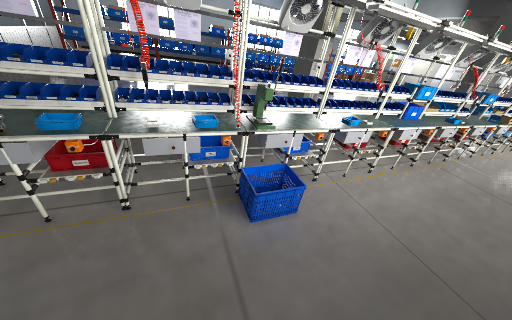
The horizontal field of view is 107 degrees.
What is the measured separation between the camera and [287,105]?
2077 millimetres

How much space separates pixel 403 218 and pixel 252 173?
1.76 metres

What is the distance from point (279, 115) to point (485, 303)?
2302 mm

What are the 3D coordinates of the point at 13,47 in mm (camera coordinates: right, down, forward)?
(-1586, -736, 1245)

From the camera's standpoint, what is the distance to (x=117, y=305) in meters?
1.12

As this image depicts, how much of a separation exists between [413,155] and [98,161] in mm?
4859

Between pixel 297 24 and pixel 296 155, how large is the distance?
1.33 metres

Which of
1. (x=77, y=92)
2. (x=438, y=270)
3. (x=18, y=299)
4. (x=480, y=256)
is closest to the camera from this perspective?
(x=18, y=299)

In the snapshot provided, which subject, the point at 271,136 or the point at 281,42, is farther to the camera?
the point at 281,42

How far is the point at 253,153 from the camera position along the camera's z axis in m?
2.86

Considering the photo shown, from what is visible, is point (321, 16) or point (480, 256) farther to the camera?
point (321, 16)

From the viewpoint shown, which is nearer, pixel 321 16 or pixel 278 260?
pixel 278 260

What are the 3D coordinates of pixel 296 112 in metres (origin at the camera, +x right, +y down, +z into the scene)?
(0.461, -0.541, 2.167)

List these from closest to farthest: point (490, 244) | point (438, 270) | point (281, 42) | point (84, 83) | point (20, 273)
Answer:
point (20, 273) < point (438, 270) < point (490, 244) < point (84, 83) < point (281, 42)

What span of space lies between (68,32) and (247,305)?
280.24 inches

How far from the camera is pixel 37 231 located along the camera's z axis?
141.3 cm

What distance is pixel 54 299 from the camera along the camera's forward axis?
109.9 cm

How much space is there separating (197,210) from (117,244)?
630mm

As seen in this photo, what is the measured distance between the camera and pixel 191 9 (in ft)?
4.87

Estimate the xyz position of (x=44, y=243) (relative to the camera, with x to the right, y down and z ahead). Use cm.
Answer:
(-149.9, 59.2, 134.9)

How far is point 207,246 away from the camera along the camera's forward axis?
150.7cm

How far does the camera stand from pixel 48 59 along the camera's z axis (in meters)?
1.24

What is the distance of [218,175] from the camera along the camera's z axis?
2.11m
